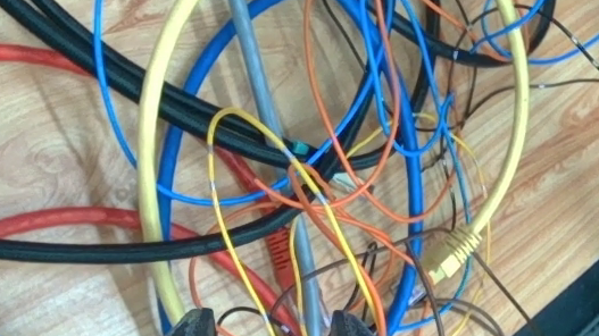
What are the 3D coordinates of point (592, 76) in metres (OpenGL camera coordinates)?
(0.163, 0.050, -0.424)

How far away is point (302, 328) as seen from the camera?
286 millimetres

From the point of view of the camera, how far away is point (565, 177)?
397 millimetres

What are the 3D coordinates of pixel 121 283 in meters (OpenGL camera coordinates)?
(-0.063, -0.041, -0.255)

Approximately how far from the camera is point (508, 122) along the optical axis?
37.9 cm

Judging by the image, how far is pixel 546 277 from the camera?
1.239 ft

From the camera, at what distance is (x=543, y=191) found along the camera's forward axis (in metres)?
0.39

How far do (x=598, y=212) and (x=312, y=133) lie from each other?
0.627 feet

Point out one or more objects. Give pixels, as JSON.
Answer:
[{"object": "cables", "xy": [340, 148]}]

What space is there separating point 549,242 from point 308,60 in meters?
0.17

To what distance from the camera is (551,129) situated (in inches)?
15.61

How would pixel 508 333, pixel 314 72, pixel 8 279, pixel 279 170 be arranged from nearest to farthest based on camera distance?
1. pixel 8 279
2. pixel 279 170
3. pixel 314 72
4. pixel 508 333

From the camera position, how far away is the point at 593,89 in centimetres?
42.2

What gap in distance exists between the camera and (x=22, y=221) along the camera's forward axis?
23.7 cm

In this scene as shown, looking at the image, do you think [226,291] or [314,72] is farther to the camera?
[314,72]

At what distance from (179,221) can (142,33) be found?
0.233 ft

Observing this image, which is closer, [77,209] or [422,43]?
[77,209]

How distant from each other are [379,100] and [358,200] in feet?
0.20
